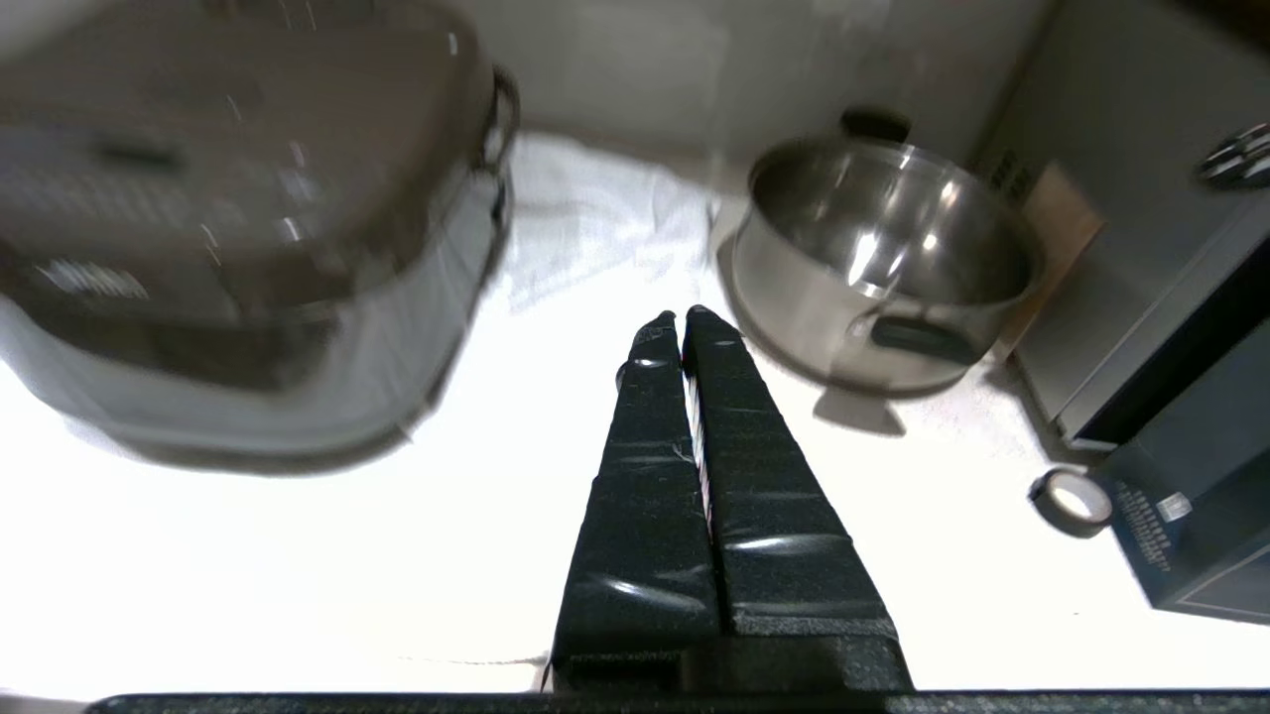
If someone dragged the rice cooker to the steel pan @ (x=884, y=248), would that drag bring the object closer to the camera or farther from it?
farther
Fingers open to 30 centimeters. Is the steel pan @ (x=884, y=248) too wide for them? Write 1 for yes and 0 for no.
0
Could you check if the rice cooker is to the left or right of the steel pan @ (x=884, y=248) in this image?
left
